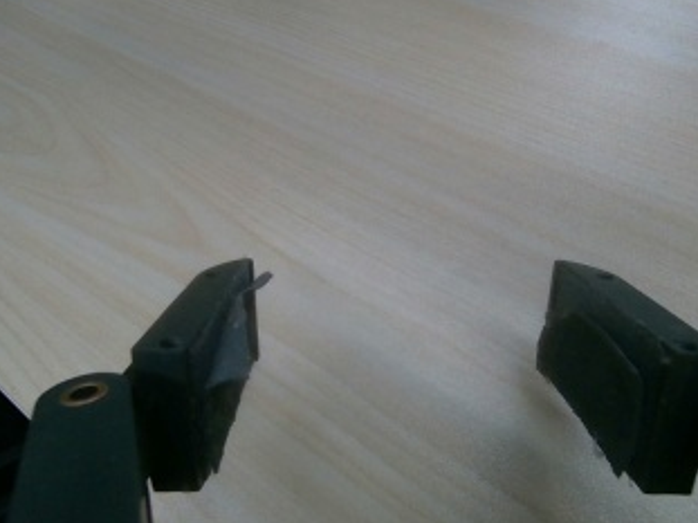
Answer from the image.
Please determine whether the point at (218, 434) is closer to the camera than the point at (467, 351). Return a boolean. Answer: True
What is the Euclidean distance between the point at (306, 456) and the point at (535, 472)? No need to be exact. Answer: 5cm.
Which has the larger depth value, the point at (535, 472) or the point at (501, 182)? Answer: The point at (501, 182).
Which is closer to the camera if you compare the point at (333, 346) and the point at (539, 499)? Answer: The point at (539, 499).
What is the depth value of the point at (306, 456)? No need to be exact. Answer: 12cm.
